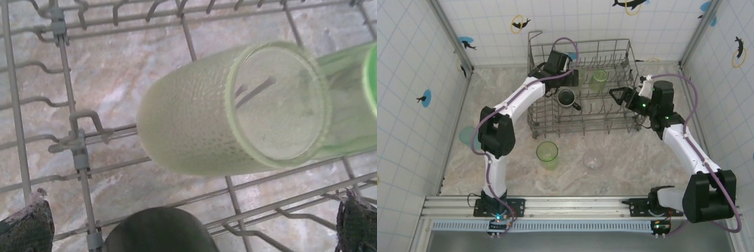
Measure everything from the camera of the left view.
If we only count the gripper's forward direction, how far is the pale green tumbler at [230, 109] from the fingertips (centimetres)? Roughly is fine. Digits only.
4
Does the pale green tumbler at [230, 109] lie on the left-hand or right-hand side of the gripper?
right
